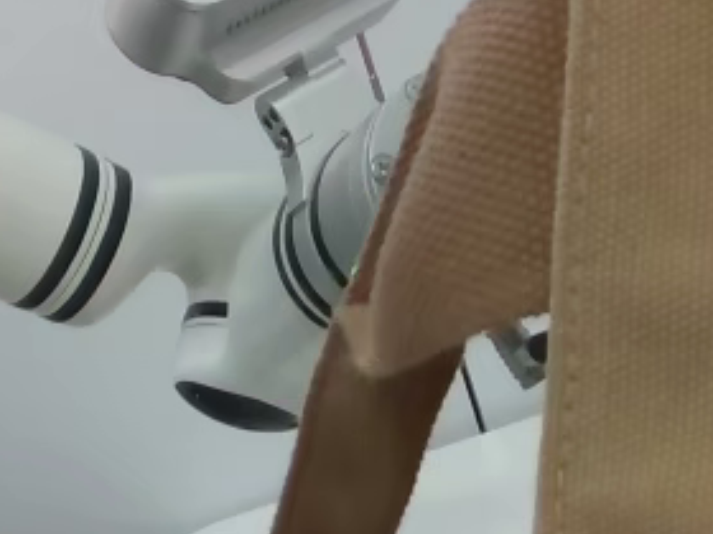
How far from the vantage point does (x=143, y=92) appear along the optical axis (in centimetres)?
83.6

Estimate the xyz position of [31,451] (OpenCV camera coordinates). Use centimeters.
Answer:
(-18.0, 10.3, 85.8)

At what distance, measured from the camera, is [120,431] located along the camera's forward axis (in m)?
0.86

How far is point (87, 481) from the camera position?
0.87 metres

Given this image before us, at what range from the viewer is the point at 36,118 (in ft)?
2.73

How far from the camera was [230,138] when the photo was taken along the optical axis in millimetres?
847

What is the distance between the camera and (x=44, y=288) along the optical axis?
50.7 centimetres

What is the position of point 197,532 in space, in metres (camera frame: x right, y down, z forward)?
(-0.091, 0.152, 0.872)

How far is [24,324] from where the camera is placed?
0.84m

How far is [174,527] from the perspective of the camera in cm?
87.9

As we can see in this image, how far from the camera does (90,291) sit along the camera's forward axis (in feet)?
1.69

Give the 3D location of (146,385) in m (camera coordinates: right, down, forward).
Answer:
(-0.117, 0.066, 0.859)
